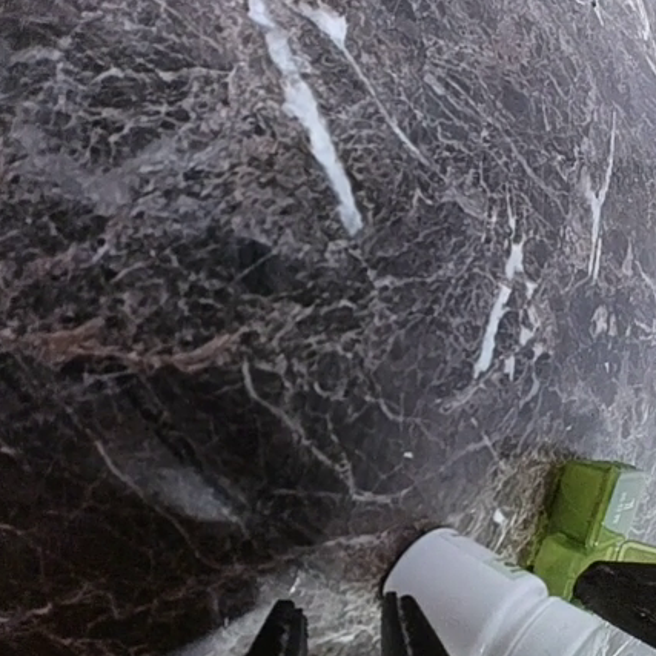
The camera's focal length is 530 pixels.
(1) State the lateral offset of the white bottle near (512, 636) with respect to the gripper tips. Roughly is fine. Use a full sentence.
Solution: The lateral shift required before the jaws line up with the white bottle near (512, 636) is 3 centimetres right.
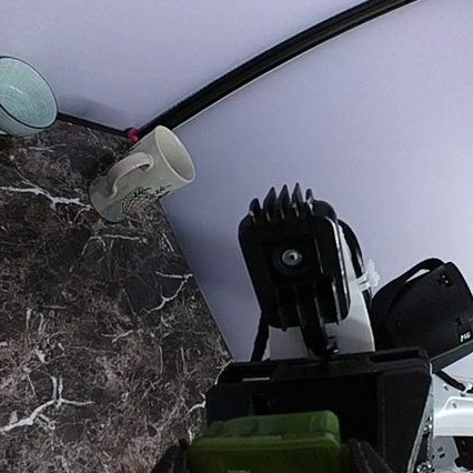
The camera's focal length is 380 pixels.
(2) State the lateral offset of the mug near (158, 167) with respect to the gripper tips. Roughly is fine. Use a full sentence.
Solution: The lateral shift required before the jaws line up with the mug near (158, 167) is 14 centimetres left.
